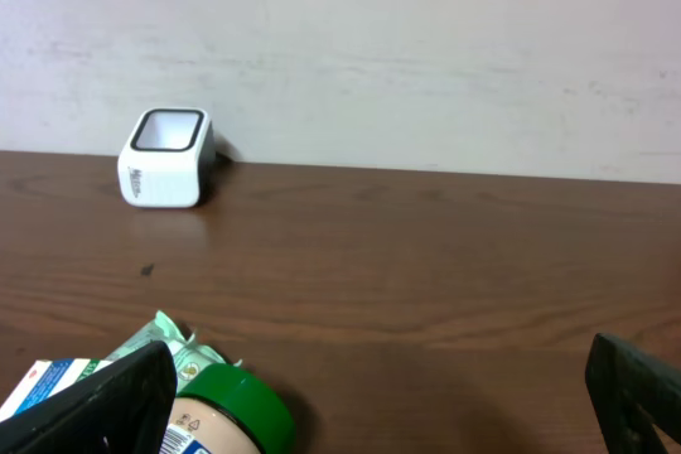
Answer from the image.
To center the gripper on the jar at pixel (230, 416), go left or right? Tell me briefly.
Left, no doubt.
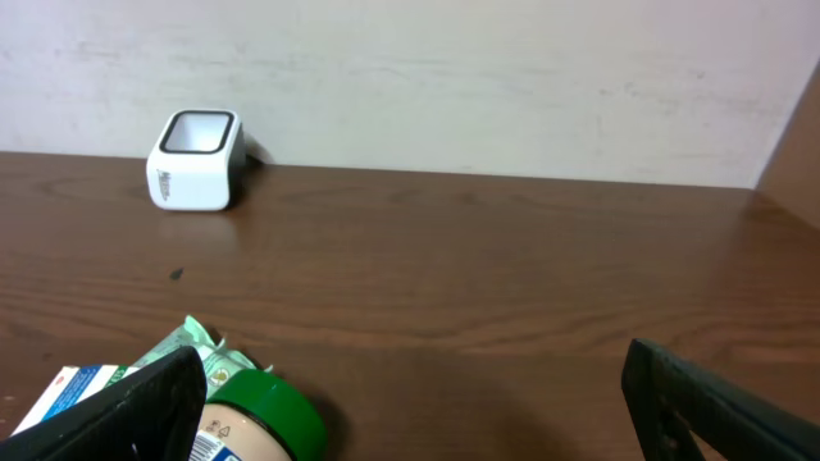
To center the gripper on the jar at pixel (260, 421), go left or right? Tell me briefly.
Left, no doubt.
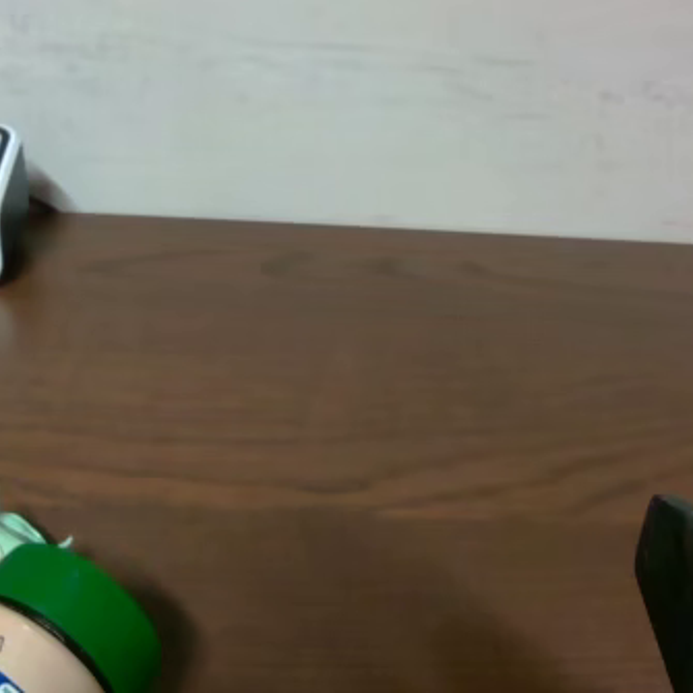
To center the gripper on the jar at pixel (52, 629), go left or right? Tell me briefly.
Left, no doubt.
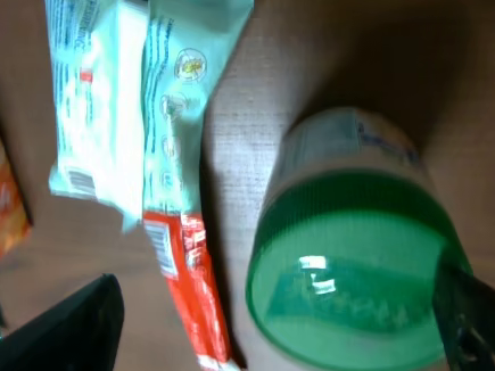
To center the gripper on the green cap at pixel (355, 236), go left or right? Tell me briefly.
Right, no doubt.
